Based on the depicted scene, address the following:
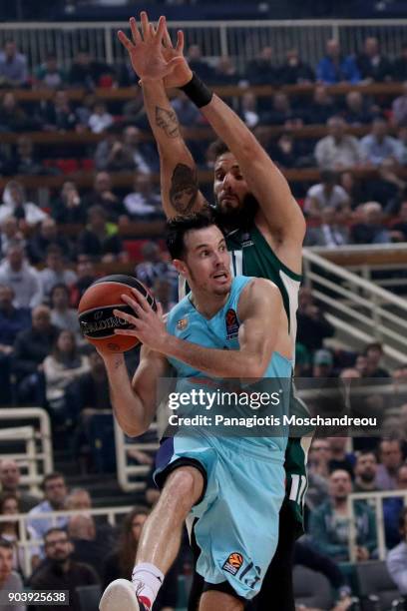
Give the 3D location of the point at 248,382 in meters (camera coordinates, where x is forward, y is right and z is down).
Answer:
(5.65, 0.20, 0.33)

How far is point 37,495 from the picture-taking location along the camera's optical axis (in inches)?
446

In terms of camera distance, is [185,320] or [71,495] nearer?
[185,320]

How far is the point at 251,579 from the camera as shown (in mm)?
5465

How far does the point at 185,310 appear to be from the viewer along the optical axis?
19.0ft

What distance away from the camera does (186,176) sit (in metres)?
6.49

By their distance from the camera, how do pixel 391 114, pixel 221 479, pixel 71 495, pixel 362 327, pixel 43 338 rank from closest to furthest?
pixel 221 479
pixel 71 495
pixel 43 338
pixel 362 327
pixel 391 114

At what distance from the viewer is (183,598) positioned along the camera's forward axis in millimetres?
9812

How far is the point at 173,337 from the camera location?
5.36 m

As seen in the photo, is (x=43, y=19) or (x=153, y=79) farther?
(x=43, y=19)

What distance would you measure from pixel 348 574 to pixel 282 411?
490cm

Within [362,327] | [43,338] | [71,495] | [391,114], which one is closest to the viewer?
[71,495]

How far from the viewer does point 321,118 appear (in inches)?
763

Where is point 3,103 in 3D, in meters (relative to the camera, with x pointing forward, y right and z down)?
(17.69, -2.71, -2.73)

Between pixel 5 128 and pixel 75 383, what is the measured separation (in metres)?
6.26

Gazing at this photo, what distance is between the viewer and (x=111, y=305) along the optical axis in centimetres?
542

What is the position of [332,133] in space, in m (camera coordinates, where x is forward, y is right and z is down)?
(18.03, 1.78, -2.37)

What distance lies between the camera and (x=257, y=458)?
5.60 metres

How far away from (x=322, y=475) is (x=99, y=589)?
8.42ft

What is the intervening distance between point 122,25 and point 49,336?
29.3 ft

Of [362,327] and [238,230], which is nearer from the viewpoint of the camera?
[238,230]

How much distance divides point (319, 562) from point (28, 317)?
454cm

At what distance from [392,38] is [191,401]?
56.3ft
